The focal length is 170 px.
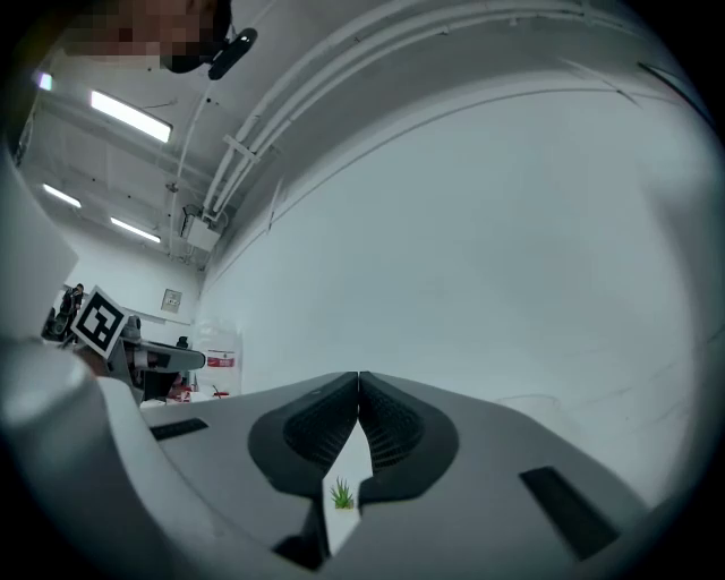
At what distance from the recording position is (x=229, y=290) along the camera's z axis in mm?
1542

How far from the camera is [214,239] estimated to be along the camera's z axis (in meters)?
2.53

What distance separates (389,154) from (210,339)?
4.793ft

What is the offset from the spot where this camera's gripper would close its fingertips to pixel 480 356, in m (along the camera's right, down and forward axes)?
(0.265, 0.096, 0.202)

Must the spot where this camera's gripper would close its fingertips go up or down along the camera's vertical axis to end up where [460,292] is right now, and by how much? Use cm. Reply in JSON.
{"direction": "up", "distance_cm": 3.9}

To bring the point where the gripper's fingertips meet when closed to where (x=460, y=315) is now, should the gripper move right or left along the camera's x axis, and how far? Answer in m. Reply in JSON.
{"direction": "right", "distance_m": 0.237}

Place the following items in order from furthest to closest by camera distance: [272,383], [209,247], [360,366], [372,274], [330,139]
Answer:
[209,247] → [330,139] → [272,383] → [372,274] → [360,366]

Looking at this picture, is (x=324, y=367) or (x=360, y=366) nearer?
(x=360, y=366)

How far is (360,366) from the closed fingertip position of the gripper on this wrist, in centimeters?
40.1

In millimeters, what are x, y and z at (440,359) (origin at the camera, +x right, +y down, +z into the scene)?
(183, 168, 357)

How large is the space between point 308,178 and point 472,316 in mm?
1495

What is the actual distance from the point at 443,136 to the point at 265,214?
167.0cm

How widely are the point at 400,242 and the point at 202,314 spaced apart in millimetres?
3784

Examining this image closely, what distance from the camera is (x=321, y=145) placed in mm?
1352

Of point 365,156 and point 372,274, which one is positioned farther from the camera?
point 365,156

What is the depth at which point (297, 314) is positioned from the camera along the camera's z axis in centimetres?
70.8

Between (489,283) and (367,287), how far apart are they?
0.34 m

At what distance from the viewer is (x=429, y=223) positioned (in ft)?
1.54

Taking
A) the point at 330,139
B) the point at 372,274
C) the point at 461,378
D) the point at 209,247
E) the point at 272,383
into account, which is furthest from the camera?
the point at 209,247

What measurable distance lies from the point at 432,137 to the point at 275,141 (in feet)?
6.06

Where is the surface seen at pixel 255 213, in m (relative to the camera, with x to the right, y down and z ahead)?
(-1.325, -0.924, 1.862)

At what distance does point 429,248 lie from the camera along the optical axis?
45.0 centimetres

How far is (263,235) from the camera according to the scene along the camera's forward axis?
1.31 metres

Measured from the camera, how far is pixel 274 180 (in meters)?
1.83

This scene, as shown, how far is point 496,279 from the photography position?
331mm

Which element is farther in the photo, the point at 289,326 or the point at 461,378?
the point at 289,326

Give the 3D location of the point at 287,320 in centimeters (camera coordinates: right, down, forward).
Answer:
(-33.7, 15.3, 74.1)
